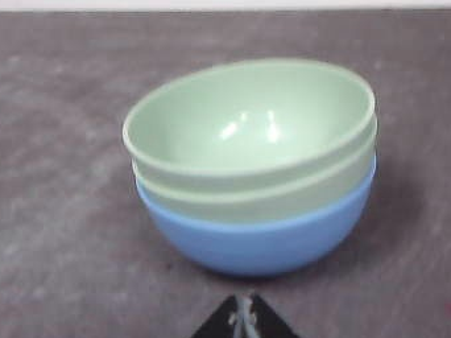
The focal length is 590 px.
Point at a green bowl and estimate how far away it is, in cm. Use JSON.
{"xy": [257, 124], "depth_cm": 39.5}
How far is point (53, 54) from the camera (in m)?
0.705
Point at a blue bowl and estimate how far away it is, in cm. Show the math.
Location: (273, 247)
Edges: (163, 233), (360, 213)
Size in the image = √((360 − 163)² + (233 − 213)²) = 198 px
True size ≈ 10.4 cm
Distance = focal length × true size / size in the image = 590 × 10.4 / 198 = 31.0 cm
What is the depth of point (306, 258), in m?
0.308
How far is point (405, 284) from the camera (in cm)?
32.0
